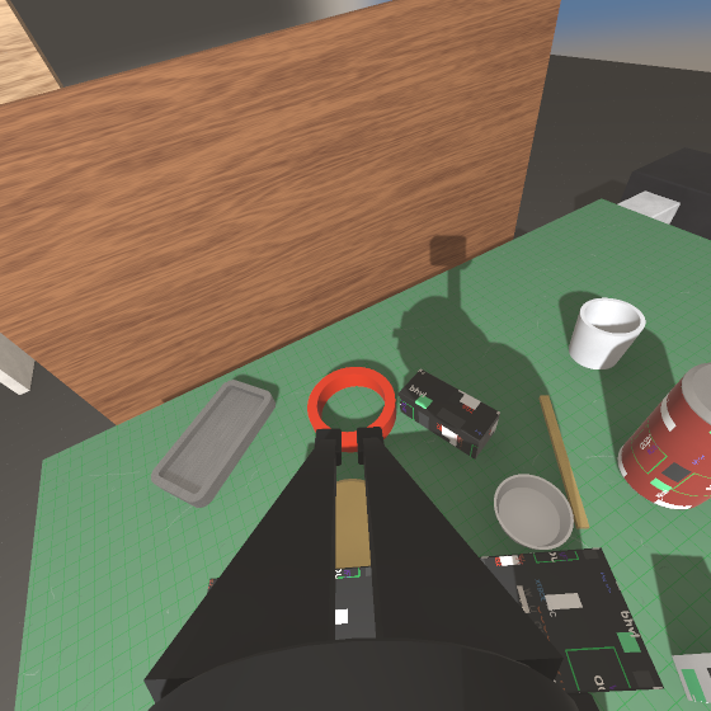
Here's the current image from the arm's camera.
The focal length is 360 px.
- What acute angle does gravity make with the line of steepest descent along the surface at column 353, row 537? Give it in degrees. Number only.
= 90
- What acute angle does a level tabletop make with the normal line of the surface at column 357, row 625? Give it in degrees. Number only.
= 90
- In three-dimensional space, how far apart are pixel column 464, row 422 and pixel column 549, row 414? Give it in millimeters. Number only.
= 101
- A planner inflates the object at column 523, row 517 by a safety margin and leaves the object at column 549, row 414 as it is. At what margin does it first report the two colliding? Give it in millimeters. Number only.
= 9
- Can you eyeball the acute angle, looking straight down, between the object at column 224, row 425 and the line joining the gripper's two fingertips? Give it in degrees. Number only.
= 63
